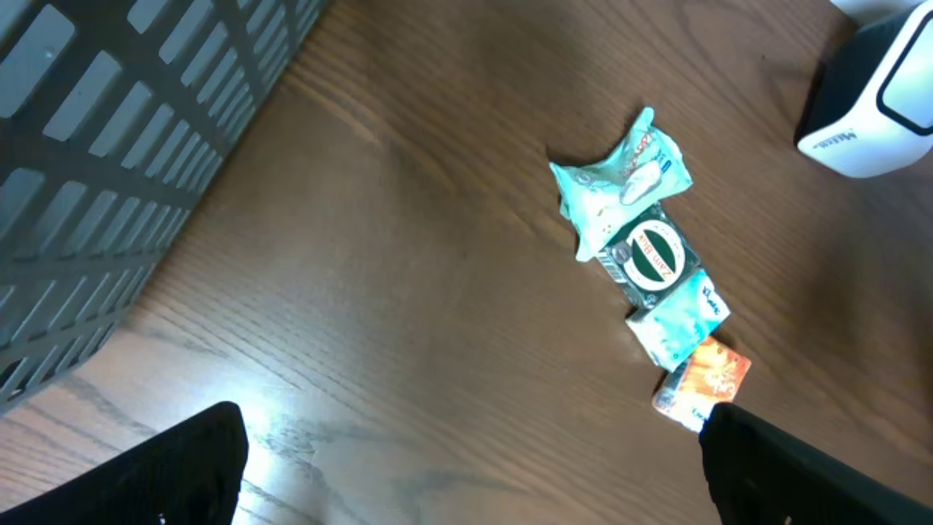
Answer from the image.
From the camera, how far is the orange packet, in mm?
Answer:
382 mm
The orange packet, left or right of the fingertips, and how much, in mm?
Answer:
188 mm right
